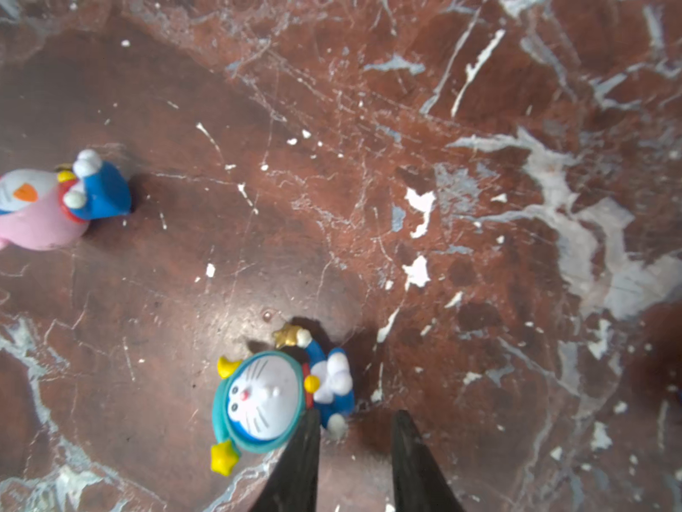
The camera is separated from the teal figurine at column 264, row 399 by 8.9 cm.
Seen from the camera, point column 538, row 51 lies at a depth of 9.9 cm.
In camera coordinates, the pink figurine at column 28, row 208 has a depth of 10.5 cm.
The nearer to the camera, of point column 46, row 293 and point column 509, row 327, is point column 509, row 327.
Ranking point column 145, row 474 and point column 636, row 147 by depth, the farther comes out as point column 145, row 474.
